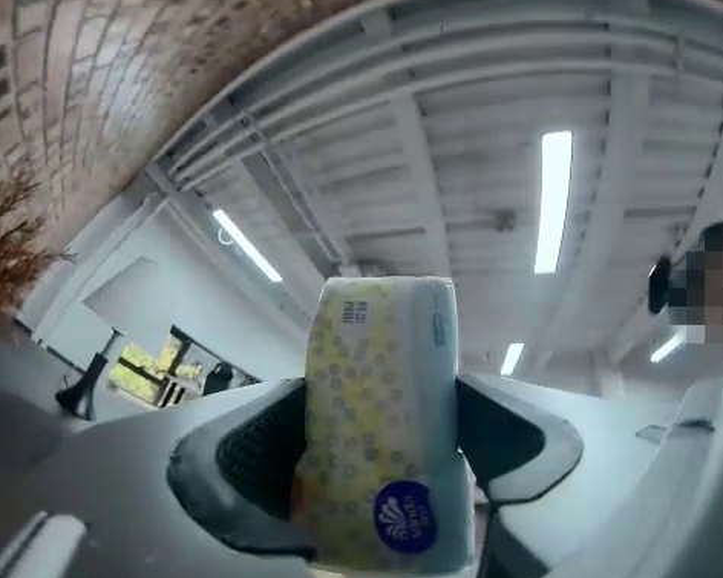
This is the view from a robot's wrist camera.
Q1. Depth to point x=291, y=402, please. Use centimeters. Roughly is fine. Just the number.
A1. 10

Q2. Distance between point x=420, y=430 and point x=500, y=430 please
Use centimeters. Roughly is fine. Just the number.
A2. 3

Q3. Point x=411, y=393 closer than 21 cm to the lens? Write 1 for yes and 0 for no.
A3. 1

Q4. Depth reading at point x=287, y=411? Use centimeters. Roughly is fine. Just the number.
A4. 9

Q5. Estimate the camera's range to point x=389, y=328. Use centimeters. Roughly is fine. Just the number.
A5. 11

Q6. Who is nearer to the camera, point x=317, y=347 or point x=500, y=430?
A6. point x=500, y=430

